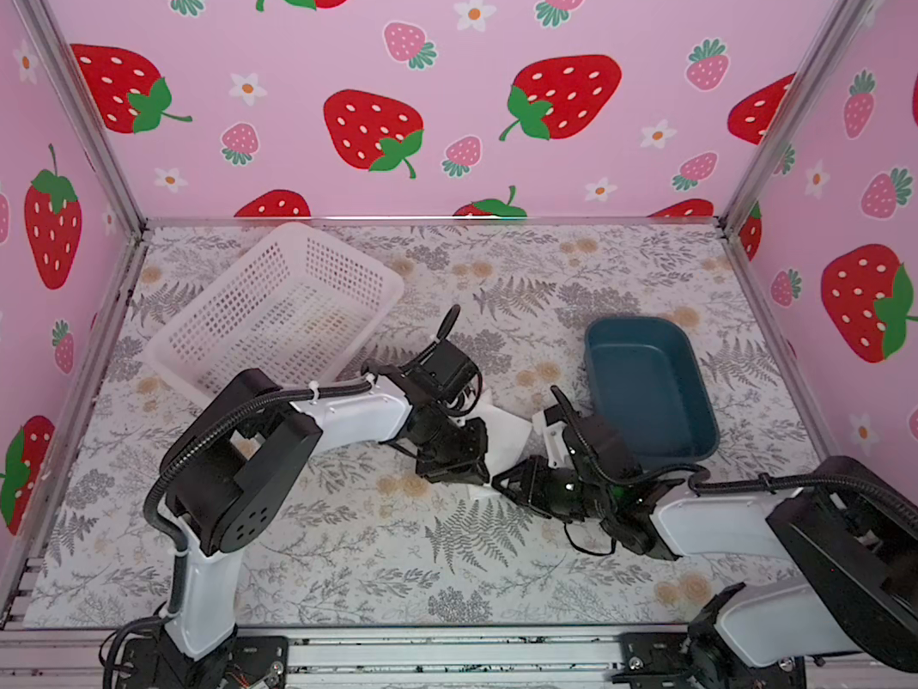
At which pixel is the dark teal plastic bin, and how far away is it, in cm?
(646, 376), 101.0 cm
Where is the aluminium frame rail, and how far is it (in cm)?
(250, 679), 73.9 cm
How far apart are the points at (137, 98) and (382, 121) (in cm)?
41.9
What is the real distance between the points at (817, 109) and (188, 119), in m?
1.07
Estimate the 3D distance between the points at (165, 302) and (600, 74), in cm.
85.1
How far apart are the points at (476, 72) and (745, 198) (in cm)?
60.6
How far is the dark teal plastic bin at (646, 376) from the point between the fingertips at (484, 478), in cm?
32.5
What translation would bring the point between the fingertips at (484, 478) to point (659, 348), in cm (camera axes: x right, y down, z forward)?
30.6, -17.2, 13.6
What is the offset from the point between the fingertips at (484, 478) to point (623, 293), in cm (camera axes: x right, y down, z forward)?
28.3, -26.0, 24.3
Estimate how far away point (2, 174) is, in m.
0.85
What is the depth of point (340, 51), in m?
1.01
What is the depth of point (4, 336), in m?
0.86
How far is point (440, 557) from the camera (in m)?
0.84
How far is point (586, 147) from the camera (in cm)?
115.2
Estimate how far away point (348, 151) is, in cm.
116.2
